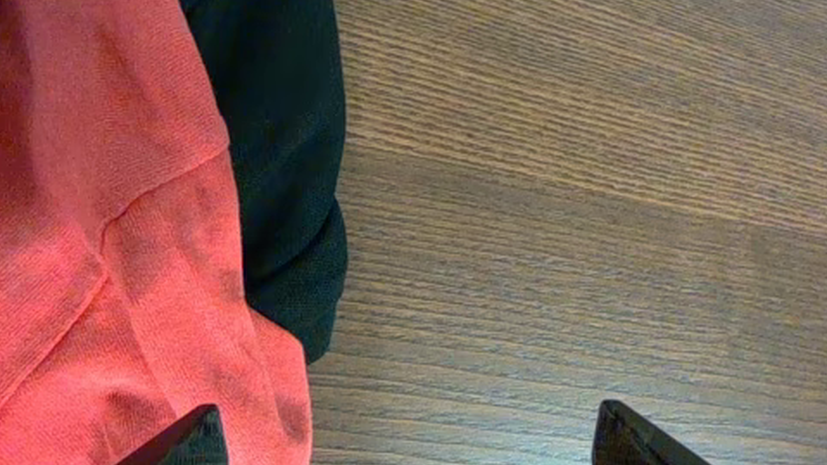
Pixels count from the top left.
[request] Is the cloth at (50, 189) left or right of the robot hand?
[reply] left
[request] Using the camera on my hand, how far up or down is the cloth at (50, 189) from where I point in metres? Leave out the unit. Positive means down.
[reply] -0.025
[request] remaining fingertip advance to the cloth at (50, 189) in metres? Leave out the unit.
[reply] 0.049
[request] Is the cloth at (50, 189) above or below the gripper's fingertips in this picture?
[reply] above
